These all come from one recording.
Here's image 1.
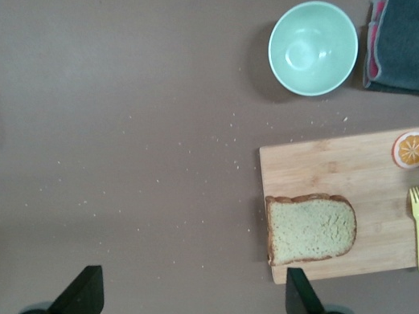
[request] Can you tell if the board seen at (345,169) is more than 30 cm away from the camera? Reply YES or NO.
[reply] YES
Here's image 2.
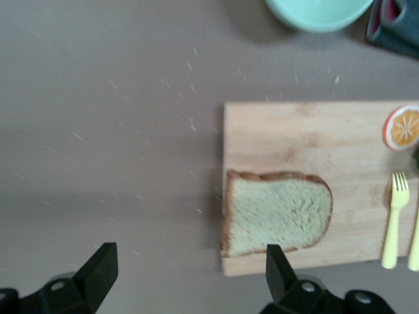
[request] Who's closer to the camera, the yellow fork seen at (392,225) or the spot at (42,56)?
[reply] That's the spot at (42,56).
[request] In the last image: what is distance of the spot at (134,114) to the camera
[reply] It's about 28.8 cm away.
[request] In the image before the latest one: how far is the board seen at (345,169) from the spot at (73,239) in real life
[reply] About 46.7 cm apart.
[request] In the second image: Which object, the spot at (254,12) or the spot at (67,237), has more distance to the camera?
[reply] The spot at (67,237) is further away.
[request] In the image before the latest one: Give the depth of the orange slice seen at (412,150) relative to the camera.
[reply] About 47.0 cm.
